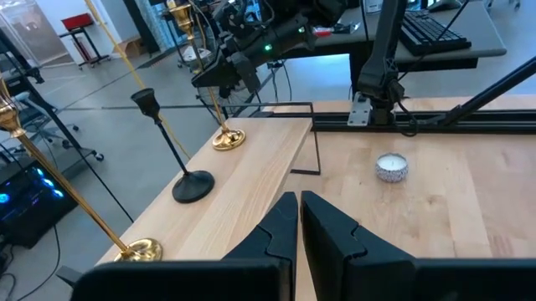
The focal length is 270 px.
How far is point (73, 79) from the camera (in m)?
5.422
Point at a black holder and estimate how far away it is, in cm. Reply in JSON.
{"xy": [194, 185], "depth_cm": 42.1}
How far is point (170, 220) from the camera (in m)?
0.390
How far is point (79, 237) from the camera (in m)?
1.879
